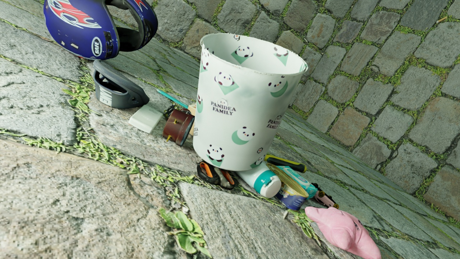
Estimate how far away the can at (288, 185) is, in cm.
86.1
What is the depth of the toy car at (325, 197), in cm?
100.4
